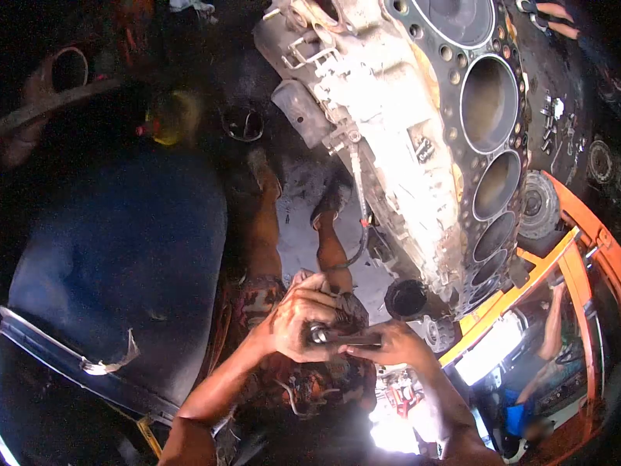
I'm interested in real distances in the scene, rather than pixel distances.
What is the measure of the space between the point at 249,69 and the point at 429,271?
1.034 meters

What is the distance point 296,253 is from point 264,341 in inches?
43.85

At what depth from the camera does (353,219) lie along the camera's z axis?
1.151 metres

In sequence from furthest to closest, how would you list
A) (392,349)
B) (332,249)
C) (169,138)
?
(332,249) > (169,138) > (392,349)

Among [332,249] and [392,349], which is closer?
[392,349]

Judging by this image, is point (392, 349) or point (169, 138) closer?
point (392, 349)

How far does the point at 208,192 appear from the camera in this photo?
715mm

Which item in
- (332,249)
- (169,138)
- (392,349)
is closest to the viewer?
(392,349)

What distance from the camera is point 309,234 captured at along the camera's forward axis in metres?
1.296

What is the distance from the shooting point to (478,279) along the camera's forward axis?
54.4cm

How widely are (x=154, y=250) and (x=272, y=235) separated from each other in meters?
0.392

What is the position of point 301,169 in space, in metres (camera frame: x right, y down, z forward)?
(-0.041, -0.302, 1.102)

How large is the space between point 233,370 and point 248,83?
1007 millimetres

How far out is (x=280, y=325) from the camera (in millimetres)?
303

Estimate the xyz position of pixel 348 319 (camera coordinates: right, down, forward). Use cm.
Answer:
(9.9, 22.1, 58.1)

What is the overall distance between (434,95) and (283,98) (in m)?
0.382

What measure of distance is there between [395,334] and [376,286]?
4.509 ft

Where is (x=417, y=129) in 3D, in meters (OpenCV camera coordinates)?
(0.134, -0.128, 0.253)

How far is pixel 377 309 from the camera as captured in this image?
180.1 cm

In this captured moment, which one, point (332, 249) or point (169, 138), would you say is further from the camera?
point (332, 249)

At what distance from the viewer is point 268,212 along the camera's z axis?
84.3cm

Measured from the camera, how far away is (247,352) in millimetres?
308

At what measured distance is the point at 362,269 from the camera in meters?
1.531
